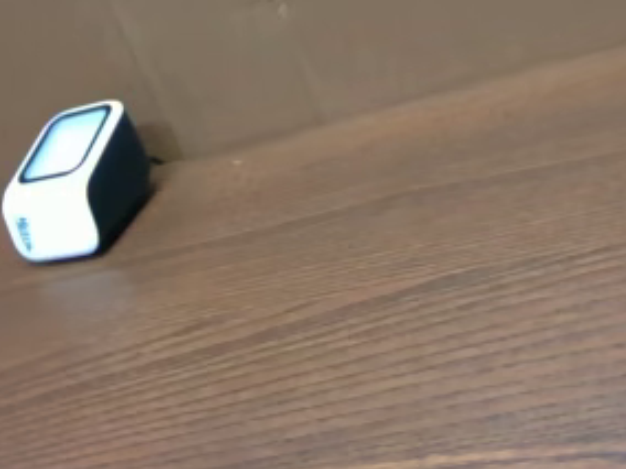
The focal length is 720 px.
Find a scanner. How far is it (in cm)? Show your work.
Pixel: (73, 179)
Edge pixels: (24, 256), (129, 120)
Span in pixels = sqrt((129 - 24)^2 + (256 - 120)^2) = 172 px
Real span: about 14.0 cm
Distance from the camera = focal length * real span / span in pixels = 720 * 14.0 / 172 = 58.6 cm
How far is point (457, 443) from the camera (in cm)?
30.5
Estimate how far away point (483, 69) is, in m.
0.620
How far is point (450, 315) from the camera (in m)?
0.376
